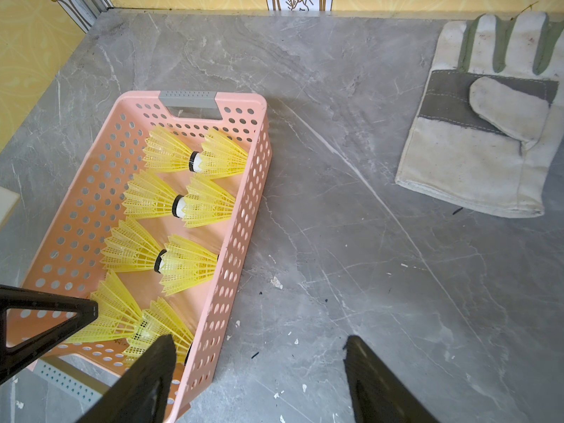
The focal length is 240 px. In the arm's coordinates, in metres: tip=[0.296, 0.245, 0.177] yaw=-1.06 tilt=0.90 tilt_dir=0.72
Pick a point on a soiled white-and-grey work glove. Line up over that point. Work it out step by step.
Soiled white-and-grey work glove: at (479, 147)
Spot straight below the gripper: (295, 335)
Offset right in the image ≈ 0.212 m
Offset up in the image ≈ 0.180 m
Image right, in the arm's axes = (cos(yaw), sin(yaw)) = (cos(-1.06), sin(-1.06)) = (0.489, -0.872)
Image up, in the arm's axes = (-sin(yaw), cos(yaw)) = (0.872, 0.489)
Move = offset right * image right + offset up * image up = 0.212 * (0.489, -0.872) + 0.180 * (0.872, 0.489) = (0.261, -0.097) m
Target = tip + move = (0.296, 0.245) + (0.261, -0.097) = (0.557, 0.148) m
Length of the move = sqrt(0.261^2 + (-0.097)^2) = 0.278 m
Lined up already (within 0.02 m)? 0.278 >= 0.02, so no
